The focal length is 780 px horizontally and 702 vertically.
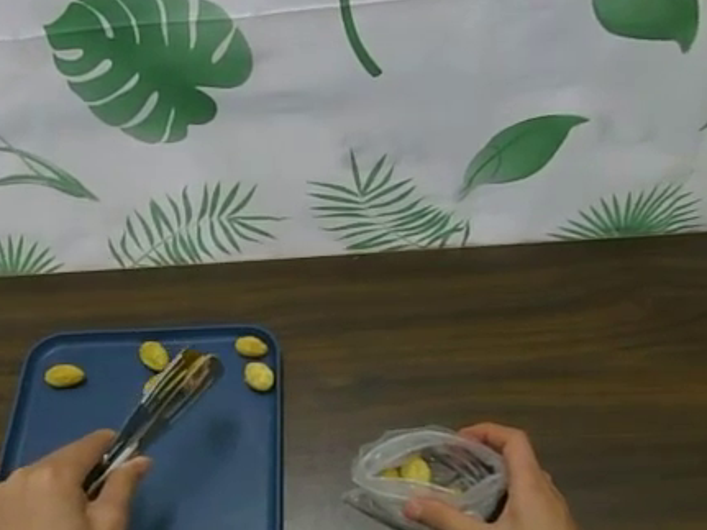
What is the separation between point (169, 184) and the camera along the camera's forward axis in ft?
2.212

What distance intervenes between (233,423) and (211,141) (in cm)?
25.6

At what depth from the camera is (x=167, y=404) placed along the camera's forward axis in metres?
0.515

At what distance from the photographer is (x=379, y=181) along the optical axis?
0.695 metres

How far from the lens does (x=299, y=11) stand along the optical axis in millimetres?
562

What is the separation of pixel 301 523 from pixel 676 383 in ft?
1.084

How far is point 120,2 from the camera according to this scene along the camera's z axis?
54.2 centimetres

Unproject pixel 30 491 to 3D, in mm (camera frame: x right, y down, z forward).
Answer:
(-181, 141, 419)

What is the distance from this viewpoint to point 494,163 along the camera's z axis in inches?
27.11

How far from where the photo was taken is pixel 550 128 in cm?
67.0

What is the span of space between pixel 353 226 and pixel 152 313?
206 mm

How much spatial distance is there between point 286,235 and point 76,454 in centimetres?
33.8

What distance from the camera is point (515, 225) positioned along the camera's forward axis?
0.745 metres

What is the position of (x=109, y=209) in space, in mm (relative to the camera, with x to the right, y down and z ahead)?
(-219, -55, 690)

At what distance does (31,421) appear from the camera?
616 millimetres

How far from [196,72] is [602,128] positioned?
33.4 centimetres

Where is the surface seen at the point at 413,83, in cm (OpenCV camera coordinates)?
(4.5, -15.7, 62.5)
